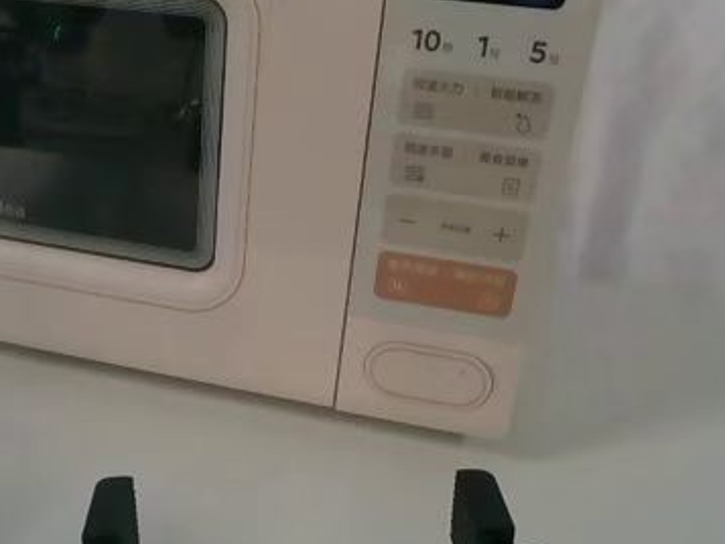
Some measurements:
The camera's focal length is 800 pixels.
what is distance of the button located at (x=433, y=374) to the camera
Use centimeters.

36.2

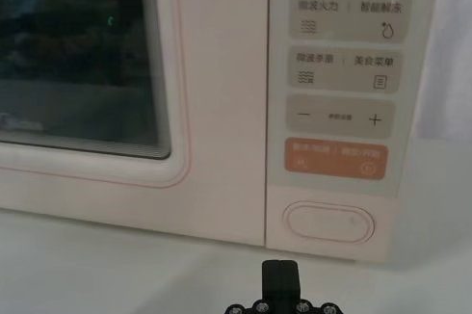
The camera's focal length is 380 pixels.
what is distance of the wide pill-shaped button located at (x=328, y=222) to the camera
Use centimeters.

24.1

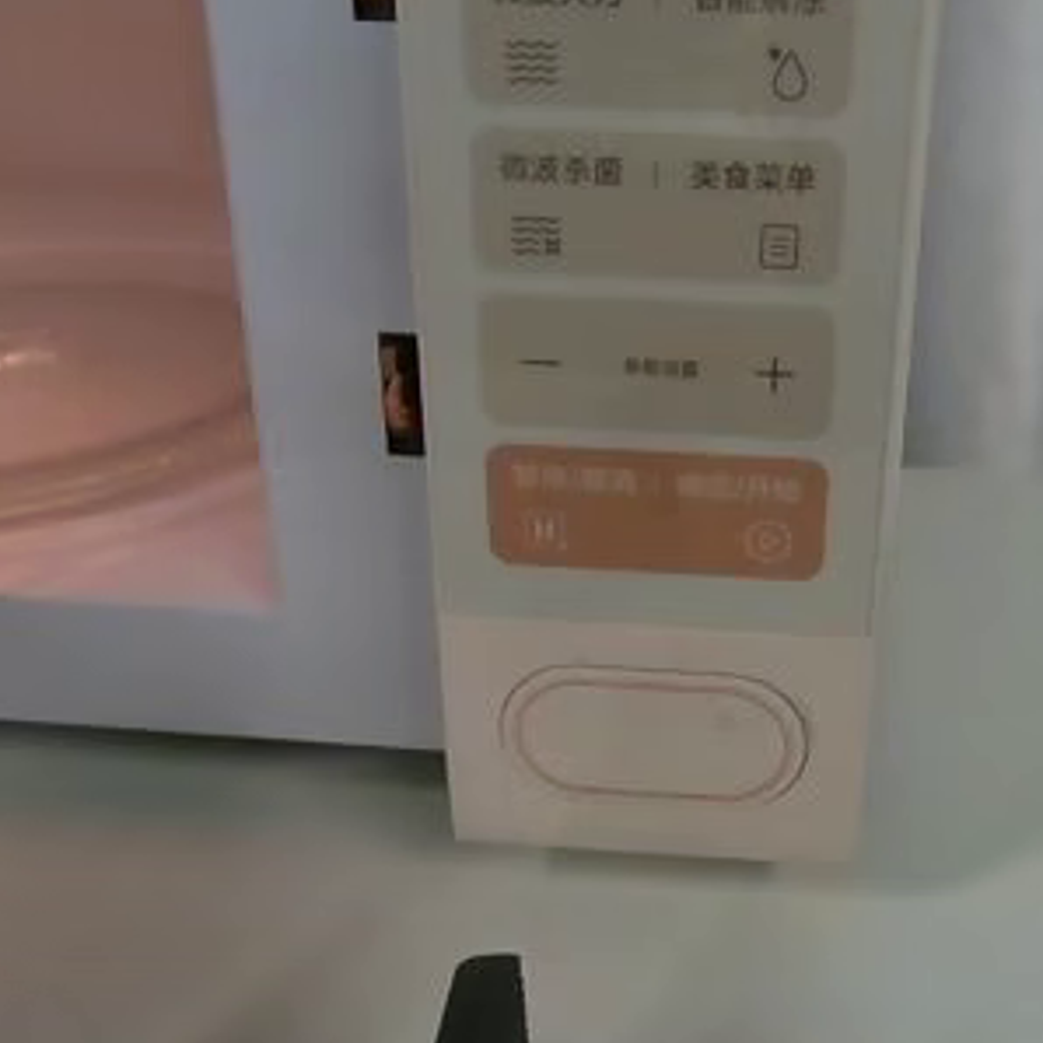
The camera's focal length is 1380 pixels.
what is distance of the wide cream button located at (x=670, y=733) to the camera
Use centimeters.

25.9

